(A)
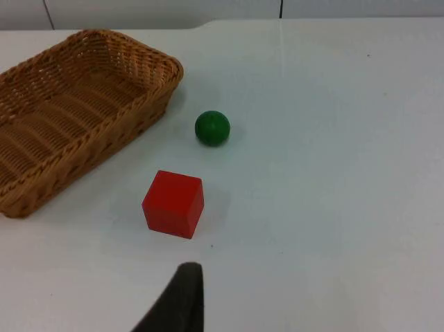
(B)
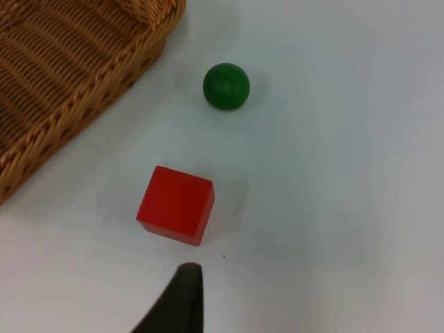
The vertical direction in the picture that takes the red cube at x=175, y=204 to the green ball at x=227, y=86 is up.
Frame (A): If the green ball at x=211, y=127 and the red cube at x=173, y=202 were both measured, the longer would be the red cube.
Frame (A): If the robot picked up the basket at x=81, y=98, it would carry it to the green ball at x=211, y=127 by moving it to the right in the frame.
